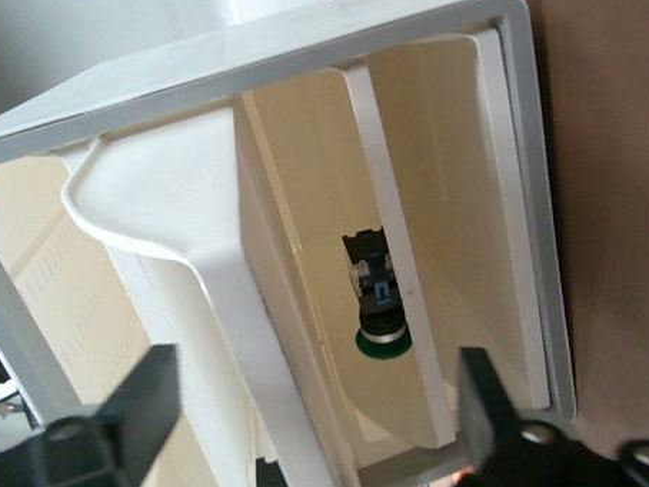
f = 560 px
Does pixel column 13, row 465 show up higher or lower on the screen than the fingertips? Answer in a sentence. Pixel column 13, row 465 is lower in the picture.
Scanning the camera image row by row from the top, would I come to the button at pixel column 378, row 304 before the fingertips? Yes.
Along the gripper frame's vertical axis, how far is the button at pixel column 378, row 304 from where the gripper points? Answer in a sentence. For the arm to point straight at the button at pixel column 378, row 304, its up/down shift in the tool frame is 0.031 meters down.
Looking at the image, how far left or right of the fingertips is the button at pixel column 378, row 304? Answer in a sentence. The lateral offset of the button at pixel column 378, row 304 from the gripper fingertips is 0.026 meters to the right.
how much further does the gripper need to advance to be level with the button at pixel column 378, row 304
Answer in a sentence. Projected onto the approach axis, the distance from the fingertips to the button at pixel column 378, row 304 comes to 0.167 meters.
